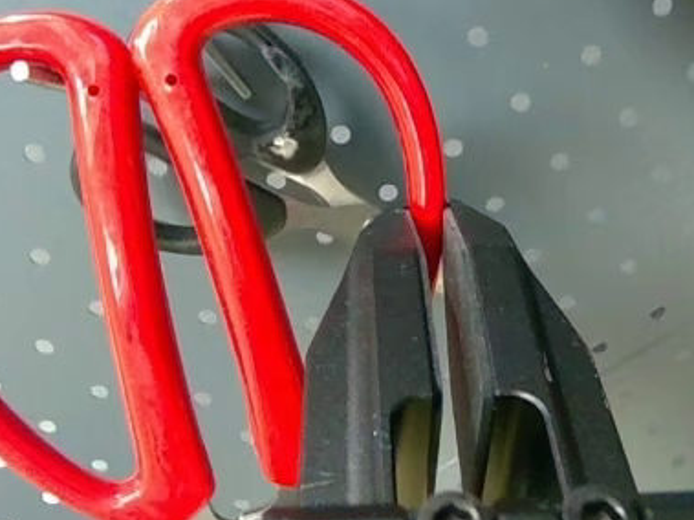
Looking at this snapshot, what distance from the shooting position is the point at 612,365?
26.8 cm

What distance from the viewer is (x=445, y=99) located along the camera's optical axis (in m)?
0.222

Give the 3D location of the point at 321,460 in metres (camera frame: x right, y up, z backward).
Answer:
(-0.003, -0.022, -0.081)

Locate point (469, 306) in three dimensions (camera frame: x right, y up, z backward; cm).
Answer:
(1.7, -0.6, -10.0)

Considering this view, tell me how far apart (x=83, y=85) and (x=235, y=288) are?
4.2 cm

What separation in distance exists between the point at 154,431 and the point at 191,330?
0.483 ft

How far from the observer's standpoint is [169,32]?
126 mm

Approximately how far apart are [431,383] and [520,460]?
14mm

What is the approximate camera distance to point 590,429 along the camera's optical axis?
0.079 meters

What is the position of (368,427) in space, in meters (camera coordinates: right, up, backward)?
(0.003, -0.019, -0.083)

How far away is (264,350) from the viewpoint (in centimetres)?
12.2

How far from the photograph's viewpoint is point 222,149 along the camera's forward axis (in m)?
0.130

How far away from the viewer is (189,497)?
0.119 metres

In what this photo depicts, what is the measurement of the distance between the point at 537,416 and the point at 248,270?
0.059 meters

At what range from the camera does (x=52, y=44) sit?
0.402ft

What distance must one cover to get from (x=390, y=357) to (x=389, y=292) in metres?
0.015

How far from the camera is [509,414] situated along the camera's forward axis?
0.085 meters

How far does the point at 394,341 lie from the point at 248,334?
0.116 feet
